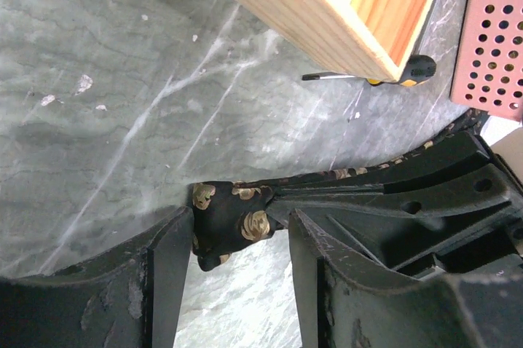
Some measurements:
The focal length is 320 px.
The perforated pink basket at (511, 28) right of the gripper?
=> yes
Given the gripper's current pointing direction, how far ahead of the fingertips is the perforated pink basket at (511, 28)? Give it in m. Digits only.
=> 0.237
